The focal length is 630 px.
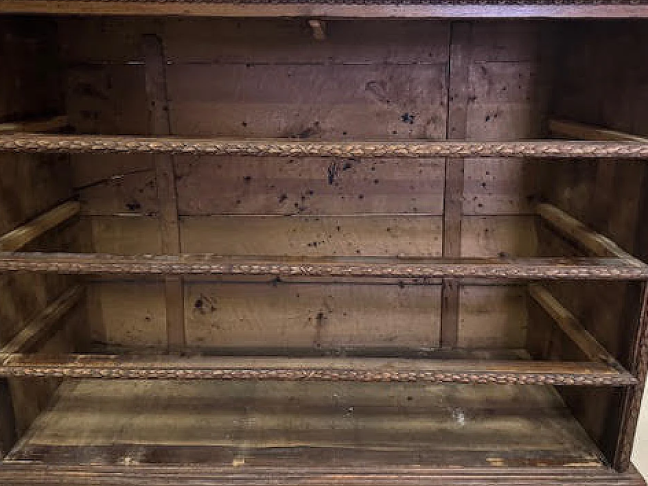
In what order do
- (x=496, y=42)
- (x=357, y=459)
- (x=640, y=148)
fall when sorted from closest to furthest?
(x=640, y=148)
(x=357, y=459)
(x=496, y=42)

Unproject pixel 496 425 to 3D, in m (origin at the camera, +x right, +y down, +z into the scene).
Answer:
(0.50, 0.53, 1.81)

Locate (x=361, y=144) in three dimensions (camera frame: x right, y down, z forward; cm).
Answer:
(8, -22, 141)

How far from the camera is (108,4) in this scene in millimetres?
1322

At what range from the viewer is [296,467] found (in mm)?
1587

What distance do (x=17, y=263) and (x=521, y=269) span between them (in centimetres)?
116

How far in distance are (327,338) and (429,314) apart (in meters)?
0.36

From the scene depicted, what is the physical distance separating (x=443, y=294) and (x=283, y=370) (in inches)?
32.3

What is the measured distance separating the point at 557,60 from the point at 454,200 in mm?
515

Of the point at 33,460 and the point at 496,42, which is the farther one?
the point at 496,42

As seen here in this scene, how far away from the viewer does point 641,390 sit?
1534 millimetres

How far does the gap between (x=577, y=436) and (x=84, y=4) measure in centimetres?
165

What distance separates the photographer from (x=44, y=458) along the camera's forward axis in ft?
5.27

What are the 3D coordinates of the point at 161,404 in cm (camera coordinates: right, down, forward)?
(-50, 50, 192)

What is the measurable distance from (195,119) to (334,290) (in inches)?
28.5

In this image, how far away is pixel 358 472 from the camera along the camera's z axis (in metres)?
1.57

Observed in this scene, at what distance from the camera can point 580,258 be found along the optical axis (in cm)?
164

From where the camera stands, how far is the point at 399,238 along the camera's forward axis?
2099 mm

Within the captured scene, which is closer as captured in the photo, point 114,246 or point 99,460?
point 99,460

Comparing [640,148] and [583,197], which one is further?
[583,197]

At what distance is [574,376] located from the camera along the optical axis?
1.51 metres

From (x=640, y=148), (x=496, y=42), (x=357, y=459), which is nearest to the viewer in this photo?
(x=640, y=148)

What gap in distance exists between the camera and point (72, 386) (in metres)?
2.03
